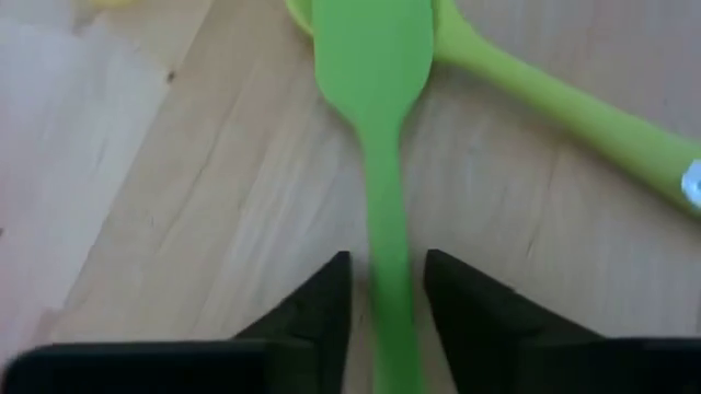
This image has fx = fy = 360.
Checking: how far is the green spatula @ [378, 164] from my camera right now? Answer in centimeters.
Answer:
The distance from the camera to the green spatula @ [378, 164] comes out to 10.4 cm.
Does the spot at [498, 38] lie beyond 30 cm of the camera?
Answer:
No.
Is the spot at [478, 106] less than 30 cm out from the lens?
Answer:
Yes.
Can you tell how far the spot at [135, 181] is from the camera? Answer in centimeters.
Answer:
The spot at [135, 181] is at a depth of 12.0 cm.
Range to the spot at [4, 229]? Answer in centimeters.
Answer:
The distance between the lens and the spot at [4, 229] is 12.2 cm.
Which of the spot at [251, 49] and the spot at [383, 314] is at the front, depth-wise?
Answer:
For the spot at [251, 49] versus the spot at [383, 314], closer to the camera is the spot at [383, 314].
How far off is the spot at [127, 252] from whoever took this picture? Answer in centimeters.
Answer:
The depth of the spot at [127, 252] is 11.5 cm.
